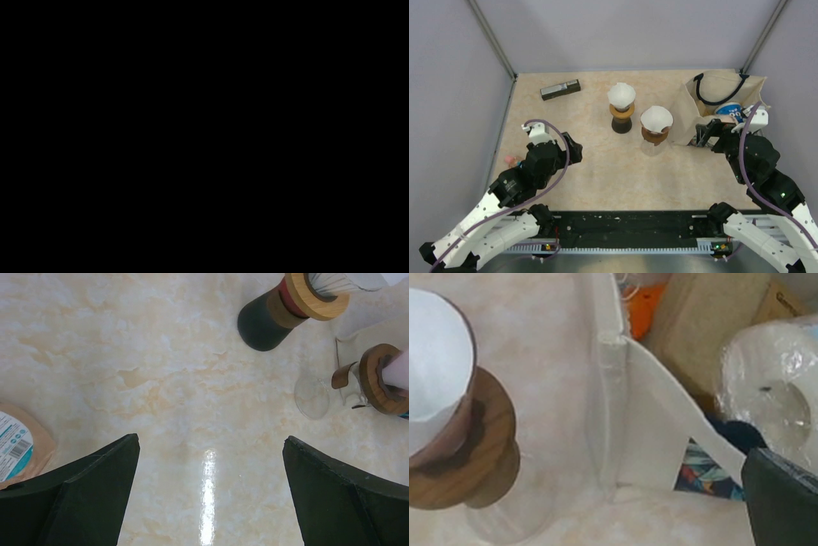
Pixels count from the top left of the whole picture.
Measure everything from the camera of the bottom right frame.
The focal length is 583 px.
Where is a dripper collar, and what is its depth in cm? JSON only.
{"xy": [494, 444], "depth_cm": 35.3}
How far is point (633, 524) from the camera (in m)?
0.460
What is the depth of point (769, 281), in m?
0.408
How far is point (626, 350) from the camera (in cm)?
25.3
